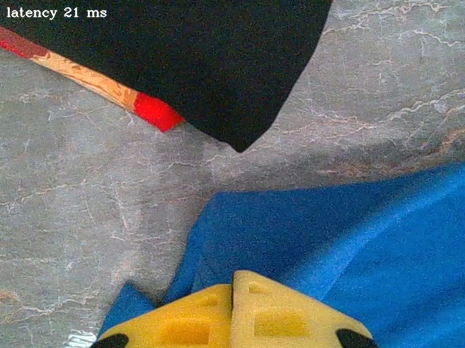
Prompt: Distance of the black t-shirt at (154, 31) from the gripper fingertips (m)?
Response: roughly 0.110 m

